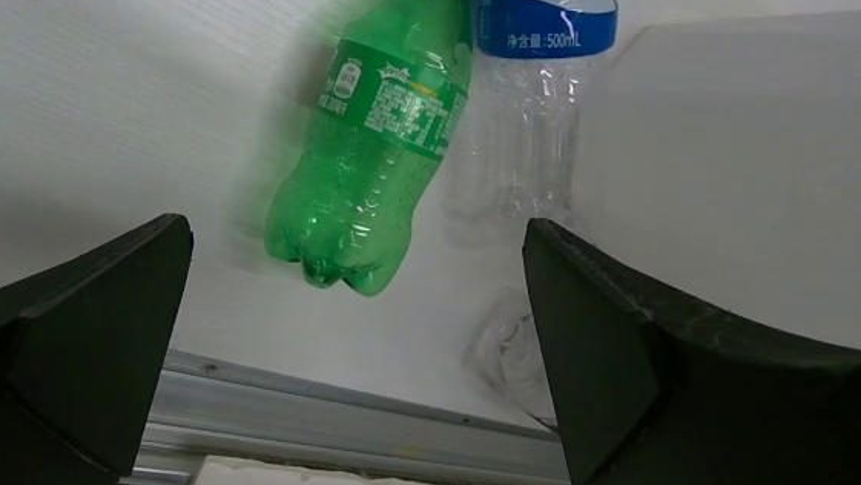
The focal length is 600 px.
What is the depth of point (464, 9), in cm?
25.6
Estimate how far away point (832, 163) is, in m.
0.220
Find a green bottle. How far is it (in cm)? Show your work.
Position in the image: (392, 102)
Edges: (327, 77), (453, 129)
Size in pixels = √((453 − 327)² + (129 − 77)²) = 136 px
True size ≈ 5.6 cm
Distance = focal length × true size / size in pixels = 600 × 5.6 / 136 = 24.7 cm
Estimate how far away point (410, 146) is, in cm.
23.9
